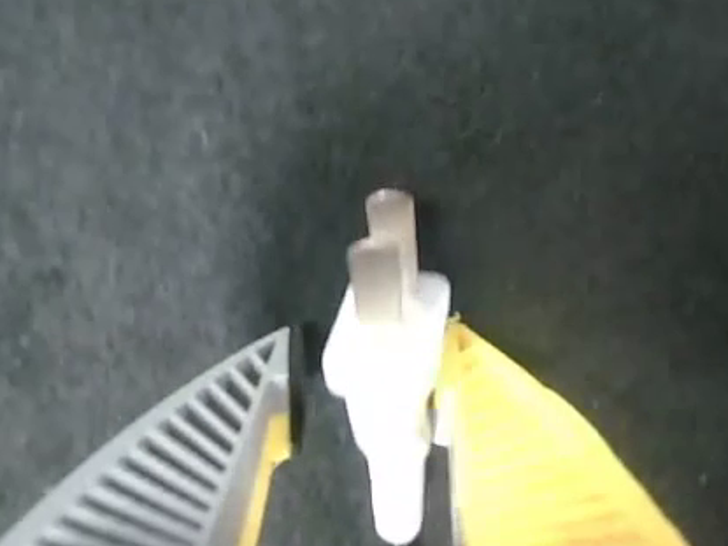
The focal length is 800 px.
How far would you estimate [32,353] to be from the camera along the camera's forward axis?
0.408 ft

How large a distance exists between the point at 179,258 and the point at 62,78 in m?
0.031

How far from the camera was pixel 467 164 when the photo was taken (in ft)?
0.376

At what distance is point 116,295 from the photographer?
121 millimetres

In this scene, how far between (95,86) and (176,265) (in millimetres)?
28

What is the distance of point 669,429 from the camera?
130 millimetres

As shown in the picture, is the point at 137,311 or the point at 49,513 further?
the point at 137,311

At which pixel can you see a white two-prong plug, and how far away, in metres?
[386,348], 0.108 metres

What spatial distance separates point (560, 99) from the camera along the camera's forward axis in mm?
111

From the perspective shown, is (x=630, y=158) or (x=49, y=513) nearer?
(x=49, y=513)

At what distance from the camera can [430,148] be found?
0.114 meters

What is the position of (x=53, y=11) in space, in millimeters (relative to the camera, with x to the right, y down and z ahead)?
(-42, -36, 106)

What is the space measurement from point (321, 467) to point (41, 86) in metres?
0.073

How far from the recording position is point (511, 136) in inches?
4.46

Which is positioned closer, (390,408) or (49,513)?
(49,513)

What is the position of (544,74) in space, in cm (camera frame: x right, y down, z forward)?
(2.5, -2.8, 11.0)

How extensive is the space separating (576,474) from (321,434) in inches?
1.86

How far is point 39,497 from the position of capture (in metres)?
0.133
